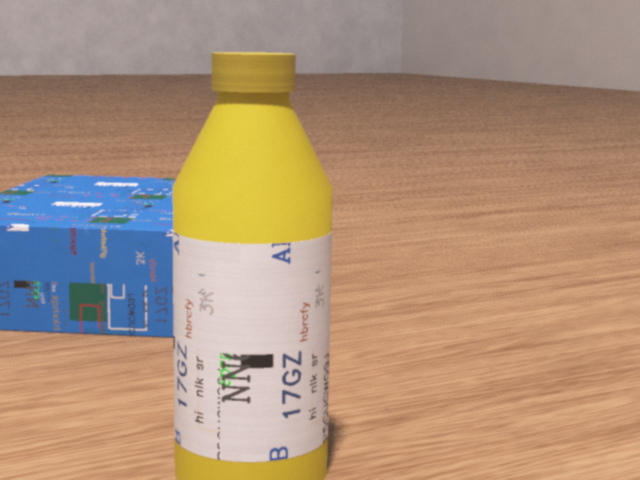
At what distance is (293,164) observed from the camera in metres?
0.38

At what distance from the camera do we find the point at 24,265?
0.60 metres

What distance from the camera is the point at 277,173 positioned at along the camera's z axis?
379 millimetres

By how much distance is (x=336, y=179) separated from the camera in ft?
4.06

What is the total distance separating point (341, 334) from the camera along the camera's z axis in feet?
2.01

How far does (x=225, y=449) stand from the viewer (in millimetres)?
392

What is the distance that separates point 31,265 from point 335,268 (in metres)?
0.25

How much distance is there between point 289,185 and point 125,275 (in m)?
0.24

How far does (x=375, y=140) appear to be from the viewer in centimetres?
167.8

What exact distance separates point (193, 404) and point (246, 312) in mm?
42

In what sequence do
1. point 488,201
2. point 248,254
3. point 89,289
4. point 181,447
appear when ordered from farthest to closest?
1. point 488,201
2. point 89,289
3. point 181,447
4. point 248,254

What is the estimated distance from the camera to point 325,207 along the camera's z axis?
1.287ft

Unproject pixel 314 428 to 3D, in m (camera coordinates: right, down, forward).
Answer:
(-0.002, 0.069, 0.403)

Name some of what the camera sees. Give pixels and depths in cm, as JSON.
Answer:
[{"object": "bottle", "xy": [252, 284], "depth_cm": 38.0}]

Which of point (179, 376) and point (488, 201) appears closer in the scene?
point (179, 376)

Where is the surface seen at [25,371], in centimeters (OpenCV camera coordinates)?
(-14.3, 6.4, 53.7)

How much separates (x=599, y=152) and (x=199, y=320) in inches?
49.86

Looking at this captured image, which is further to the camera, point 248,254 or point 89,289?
point 89,289
